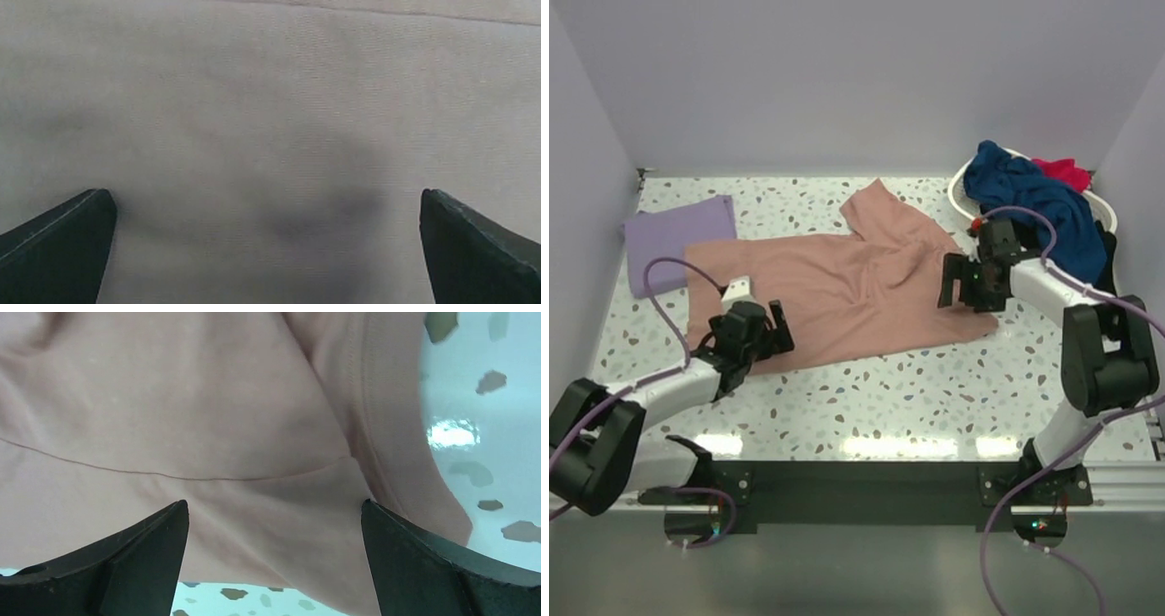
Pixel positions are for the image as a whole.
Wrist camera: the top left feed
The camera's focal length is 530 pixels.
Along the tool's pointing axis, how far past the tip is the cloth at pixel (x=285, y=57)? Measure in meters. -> Around 0.043 m to go.
